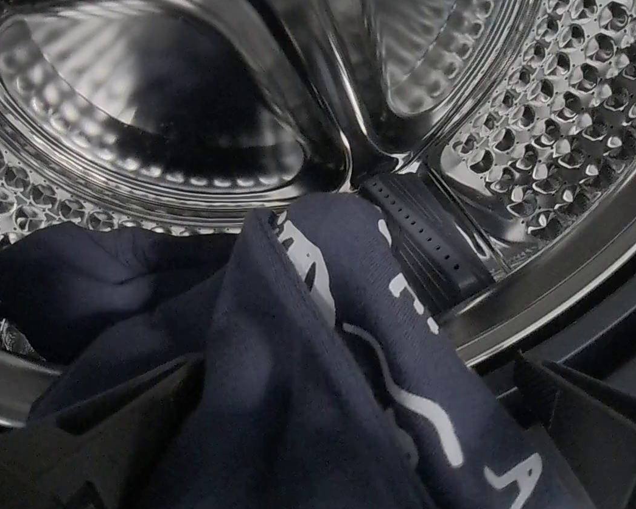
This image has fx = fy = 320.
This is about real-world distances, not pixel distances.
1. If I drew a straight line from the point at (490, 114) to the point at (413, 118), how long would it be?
approx. 70 millimetres
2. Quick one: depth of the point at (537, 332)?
approx. 98 millimetres
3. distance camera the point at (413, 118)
approx. 255 millimetres
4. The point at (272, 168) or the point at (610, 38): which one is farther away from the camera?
the point at (272, 168)
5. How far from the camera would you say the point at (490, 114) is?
approx. 210 millimetres
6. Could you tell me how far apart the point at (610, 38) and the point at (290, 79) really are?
approx. 228 millimetres
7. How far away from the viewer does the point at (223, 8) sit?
approx. 169 millimetres
